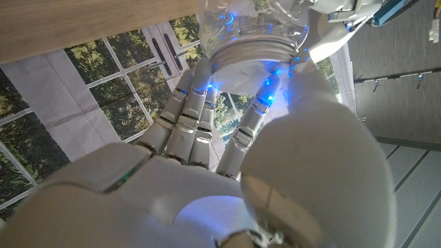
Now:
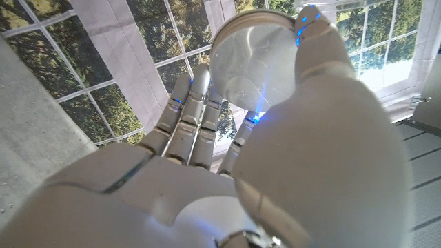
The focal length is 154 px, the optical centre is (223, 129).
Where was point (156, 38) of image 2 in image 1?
[123, 117]
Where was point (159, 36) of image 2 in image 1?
[126, 115]
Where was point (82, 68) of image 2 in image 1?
[34, 163]
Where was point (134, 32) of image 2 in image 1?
[98, 116]
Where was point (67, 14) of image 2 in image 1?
[22, 113]
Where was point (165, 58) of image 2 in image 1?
[133, 133]
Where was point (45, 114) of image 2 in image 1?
out of view
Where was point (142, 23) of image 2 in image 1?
[108, 106]
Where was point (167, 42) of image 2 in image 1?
[134, 118]
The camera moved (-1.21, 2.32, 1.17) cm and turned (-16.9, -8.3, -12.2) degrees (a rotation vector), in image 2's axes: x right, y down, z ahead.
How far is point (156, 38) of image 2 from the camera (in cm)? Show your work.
Same point in image 1: (123, 117)
Lens distortion: small, but non-square pixels can throw off triangulation
Depth ≈ 52.2 cm
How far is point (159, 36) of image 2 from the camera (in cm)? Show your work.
Same point in image 1: (126, 115)
Lens distortion: small, but non-square pixels can throw off triangulation
Depth ≈ 52.2 cm
